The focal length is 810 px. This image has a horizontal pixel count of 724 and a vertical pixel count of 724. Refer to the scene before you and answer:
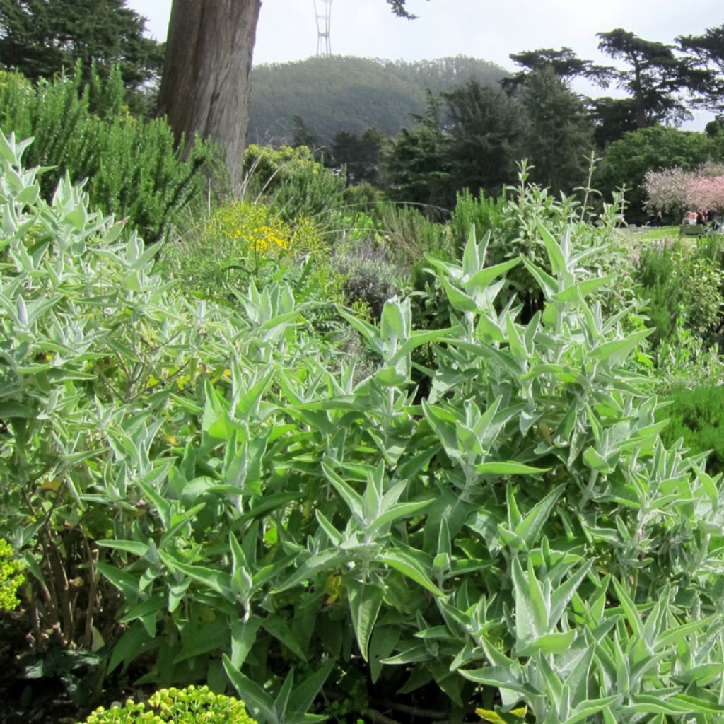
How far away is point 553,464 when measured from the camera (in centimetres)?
155

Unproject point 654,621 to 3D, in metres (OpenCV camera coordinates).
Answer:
(0.44, 0.39, 1.22)

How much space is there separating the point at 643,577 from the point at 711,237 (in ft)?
31.4

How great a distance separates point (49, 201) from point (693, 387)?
16.2 ft

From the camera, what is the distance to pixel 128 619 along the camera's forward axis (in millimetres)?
1342

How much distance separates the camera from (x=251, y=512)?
4.76 feet

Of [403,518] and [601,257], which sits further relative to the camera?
[601,257]

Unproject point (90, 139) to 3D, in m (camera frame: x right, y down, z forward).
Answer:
(-2.17, -1.77, 6.43)

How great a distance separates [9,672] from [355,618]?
1.15m

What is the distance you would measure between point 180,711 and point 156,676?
1.43 ft

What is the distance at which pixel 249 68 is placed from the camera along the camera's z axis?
10.8 m

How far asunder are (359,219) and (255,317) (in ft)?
38.2

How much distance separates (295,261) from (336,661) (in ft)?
17.2

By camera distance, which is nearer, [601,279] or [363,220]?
[601,279]

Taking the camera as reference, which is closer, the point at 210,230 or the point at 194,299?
the point at 194,299

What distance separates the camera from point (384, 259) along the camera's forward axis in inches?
369

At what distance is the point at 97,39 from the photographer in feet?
154

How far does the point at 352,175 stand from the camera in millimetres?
66688

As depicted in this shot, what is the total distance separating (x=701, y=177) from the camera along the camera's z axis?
34.1 m

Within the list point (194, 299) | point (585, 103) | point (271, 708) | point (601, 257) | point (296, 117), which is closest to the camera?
point (271, 708)

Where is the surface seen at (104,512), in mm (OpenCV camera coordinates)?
(-563, 331, 1769)

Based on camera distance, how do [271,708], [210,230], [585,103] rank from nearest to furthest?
[271,708]
[210,230]
[585,103]

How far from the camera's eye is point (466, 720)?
1.55 metres
